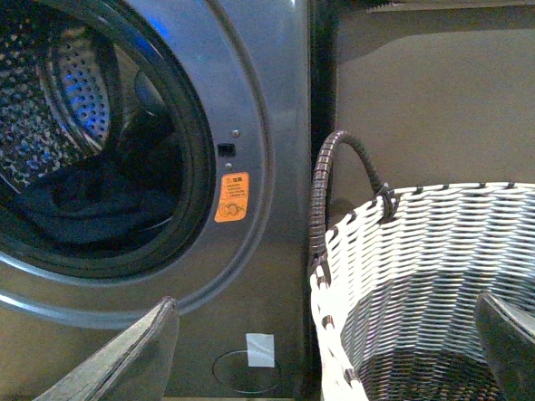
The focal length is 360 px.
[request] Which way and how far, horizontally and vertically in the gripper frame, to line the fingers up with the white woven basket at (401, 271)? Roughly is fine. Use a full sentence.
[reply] The in-plane displacement from the gripper axis to the white woven basket at (401, 271) amounts to 13 centimeters to the right and 20 centimeters down.
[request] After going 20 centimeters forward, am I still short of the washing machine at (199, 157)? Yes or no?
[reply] yes
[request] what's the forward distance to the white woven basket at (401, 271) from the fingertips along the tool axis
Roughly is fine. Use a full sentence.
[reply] Counting only the direction the gripper points, the white woven basket at (401, 271) is ahead of the jaw tips by 28 centimeters.
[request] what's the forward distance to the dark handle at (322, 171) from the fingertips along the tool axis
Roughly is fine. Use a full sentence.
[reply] Measured along the approach axis, the fingertips are short of the dark handle at (322, 171) by 17 centimeters.
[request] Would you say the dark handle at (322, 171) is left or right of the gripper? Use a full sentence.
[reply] Compared with the jaws, the dark handle at (322, 171) is off to the right.
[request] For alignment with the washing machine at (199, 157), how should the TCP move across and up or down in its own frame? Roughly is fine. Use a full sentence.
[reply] The alignment correction needed for the washing machine at (199, 157) in gripper coordinates is 10 centimeters to the left and 6 centimeters down.
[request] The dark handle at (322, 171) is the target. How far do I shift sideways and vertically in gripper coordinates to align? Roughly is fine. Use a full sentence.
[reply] The in-plane displacement from the gripper axis to the dark handle at (322, 171) amounts to 2 centimeters to the right and 3 centimeters down.
